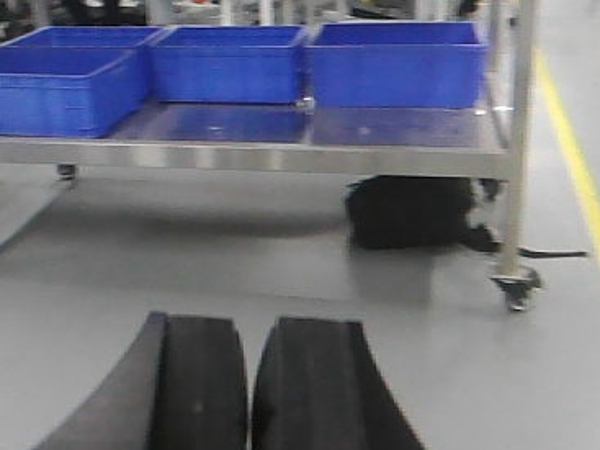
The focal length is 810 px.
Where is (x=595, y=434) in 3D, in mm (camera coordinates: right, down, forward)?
(536, 381, 1552)

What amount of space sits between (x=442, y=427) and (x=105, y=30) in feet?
4.83

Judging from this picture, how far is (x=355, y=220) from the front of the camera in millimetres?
2160

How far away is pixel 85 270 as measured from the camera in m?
2.10

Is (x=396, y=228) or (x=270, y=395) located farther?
(x=396, y=228)

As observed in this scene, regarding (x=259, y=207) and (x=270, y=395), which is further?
(x=259, y=207)

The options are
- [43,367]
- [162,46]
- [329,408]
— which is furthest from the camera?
[162,46]

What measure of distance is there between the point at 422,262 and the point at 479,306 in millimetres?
227

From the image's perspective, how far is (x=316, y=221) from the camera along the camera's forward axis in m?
2.32

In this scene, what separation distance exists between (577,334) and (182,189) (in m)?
1.22

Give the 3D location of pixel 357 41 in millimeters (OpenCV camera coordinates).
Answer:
(167, -537, 2369)

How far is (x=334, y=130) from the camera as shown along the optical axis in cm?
197.3

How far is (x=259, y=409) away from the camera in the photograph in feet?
0.32

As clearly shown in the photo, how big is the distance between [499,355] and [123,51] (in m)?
1.27

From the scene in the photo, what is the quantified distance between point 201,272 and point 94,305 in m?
0.29

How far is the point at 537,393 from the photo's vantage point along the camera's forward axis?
165.5 cm

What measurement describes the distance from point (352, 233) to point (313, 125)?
1.273ft

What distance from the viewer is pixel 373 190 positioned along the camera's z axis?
2167 mm

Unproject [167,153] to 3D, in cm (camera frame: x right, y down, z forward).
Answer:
(-31.5, -17.2, 190.3)

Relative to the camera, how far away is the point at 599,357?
5.788 feet

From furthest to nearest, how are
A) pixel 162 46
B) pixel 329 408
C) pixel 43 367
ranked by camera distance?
pixel 162 46 → pixel 43 367 → pixel 329 408

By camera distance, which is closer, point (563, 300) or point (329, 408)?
point (329, 408)

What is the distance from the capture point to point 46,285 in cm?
203.7
